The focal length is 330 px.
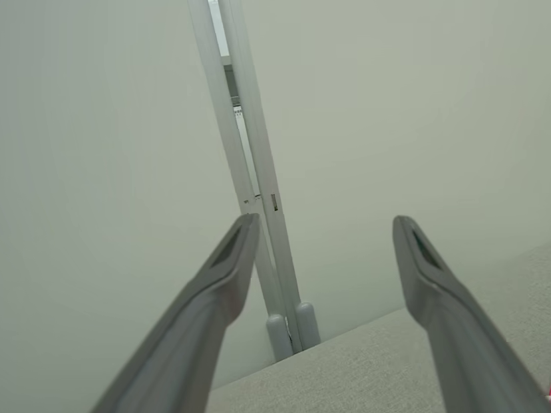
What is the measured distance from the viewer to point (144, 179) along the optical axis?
0.571 meters

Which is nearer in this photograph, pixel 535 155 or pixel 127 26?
pixel 127 26

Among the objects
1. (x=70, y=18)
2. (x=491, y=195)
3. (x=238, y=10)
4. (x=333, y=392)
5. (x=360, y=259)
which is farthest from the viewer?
(x=491, y=195)

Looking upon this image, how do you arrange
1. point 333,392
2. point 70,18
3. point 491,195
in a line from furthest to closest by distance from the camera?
point 491,195, point 70,18, point 333,392

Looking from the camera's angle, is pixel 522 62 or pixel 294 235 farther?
pixel 522 62

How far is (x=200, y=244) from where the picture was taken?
62.2 centimetres

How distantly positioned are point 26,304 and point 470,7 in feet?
3.382

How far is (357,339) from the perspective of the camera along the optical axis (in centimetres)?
41.7

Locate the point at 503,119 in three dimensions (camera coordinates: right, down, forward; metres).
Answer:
(0.581, -0.225, 0.766)

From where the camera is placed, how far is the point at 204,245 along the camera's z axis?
2.047 ft

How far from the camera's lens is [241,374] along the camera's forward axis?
0.710 meters

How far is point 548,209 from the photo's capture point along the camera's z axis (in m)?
0.902

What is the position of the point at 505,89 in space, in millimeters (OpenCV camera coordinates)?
(572, -295, 746)

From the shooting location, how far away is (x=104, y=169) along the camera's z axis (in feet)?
1.805

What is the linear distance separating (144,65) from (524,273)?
0.674 metres

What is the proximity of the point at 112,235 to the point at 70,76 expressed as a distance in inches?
9.95

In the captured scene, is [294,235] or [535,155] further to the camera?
[535,155]

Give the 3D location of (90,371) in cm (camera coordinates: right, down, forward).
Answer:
(-33.5, 30.0, 61.7)

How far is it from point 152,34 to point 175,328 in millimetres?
569

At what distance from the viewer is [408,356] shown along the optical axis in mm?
354

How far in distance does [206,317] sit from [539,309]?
465 mm

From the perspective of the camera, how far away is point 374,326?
43.5 centimetres

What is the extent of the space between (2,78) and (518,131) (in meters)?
1.070
